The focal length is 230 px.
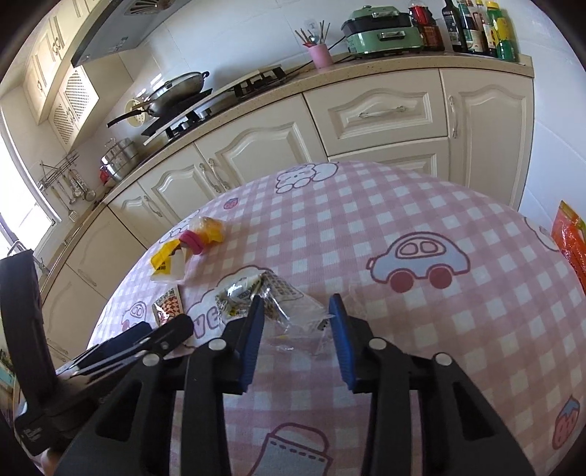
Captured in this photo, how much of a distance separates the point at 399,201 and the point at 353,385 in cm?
15.3

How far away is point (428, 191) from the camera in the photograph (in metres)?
0.168

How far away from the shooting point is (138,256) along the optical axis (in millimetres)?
1177

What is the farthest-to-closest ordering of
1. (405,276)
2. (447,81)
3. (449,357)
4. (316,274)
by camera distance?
(447,81) → (316,274) → (405,276) → (449,357)

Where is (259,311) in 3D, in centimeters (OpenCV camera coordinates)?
(-1.8, 3.3, 10.9)

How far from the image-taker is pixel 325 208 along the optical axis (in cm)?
20.6

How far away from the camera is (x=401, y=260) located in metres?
0.140

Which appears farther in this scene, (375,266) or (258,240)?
(258,240)

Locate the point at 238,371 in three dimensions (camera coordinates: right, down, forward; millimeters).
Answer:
(-20, 44, 69)

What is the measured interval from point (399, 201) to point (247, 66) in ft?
3.895

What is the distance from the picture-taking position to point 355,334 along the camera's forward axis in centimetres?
8.8

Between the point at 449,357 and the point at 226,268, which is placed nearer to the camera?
the point at 449,357

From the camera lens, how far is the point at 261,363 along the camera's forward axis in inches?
5.11

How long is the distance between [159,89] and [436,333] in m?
1.175

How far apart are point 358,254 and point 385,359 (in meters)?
0.095

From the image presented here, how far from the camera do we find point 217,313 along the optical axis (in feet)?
0.565

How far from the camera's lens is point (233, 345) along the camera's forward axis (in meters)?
0.082

